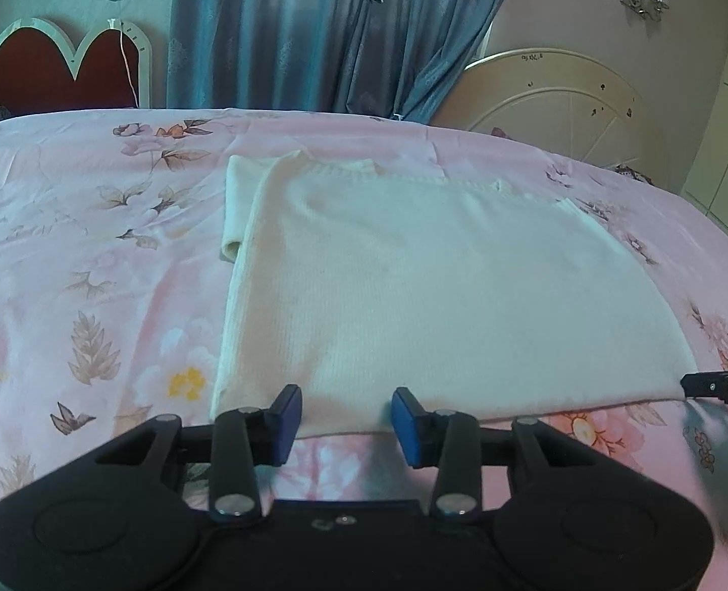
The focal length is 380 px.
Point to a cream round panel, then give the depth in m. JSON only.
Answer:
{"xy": [567, 101], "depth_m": 1.507}

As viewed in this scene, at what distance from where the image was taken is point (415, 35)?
1.280 metres

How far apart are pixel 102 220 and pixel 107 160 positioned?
12.3cm

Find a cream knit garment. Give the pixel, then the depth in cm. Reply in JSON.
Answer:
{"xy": [421, 294], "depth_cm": 21.8}

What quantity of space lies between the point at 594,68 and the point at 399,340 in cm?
205.8

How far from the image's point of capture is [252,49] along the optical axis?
120.7cm

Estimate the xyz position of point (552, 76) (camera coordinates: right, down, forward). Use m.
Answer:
(0.923, -1.065, 1.421)

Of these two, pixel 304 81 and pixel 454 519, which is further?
pixel 304 81

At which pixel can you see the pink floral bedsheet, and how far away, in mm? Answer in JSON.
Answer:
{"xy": [78, 268], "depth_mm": 184}

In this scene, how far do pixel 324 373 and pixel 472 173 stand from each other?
0.364m

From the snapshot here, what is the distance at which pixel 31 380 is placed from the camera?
0.398 ft

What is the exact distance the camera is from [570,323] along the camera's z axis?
0.227m

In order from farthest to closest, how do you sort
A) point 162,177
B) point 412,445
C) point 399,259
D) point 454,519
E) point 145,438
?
point 162,177 → point 399,259 → point 412,445 → point 145,438 → point 454,519

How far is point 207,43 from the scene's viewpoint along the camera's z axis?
1.137 m

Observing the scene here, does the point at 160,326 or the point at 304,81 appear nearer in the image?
the point at 160,326

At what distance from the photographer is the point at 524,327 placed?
21.4cm

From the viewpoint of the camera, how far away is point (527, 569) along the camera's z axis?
0.136 feet

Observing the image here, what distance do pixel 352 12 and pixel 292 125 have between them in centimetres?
116.4

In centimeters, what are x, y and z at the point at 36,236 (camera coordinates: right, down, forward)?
(-24.2, -4.6, 19.5)

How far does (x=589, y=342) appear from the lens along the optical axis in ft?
0.704
